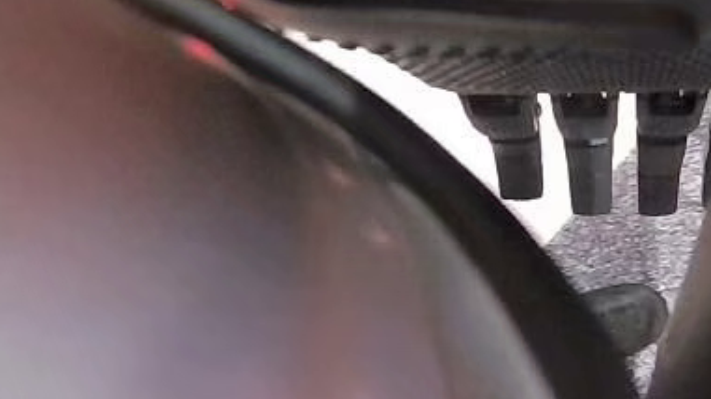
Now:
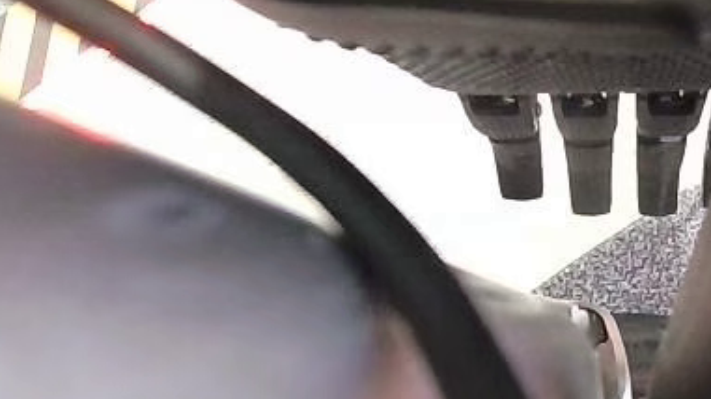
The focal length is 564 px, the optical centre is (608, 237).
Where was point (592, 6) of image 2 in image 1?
on the gripper
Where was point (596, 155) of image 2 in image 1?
on the gripper
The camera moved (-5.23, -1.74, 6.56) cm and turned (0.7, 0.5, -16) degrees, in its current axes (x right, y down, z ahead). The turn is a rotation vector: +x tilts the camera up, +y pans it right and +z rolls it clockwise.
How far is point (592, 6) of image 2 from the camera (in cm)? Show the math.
Same point in image 1: it moves with the camera, so can't triangulate
Depth by eye ~ 6.1 cm
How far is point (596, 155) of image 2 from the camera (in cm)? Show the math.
Same point in image 1: it moves with the camera, so can't triangulate
Depth by eye ~ 18.7 cm
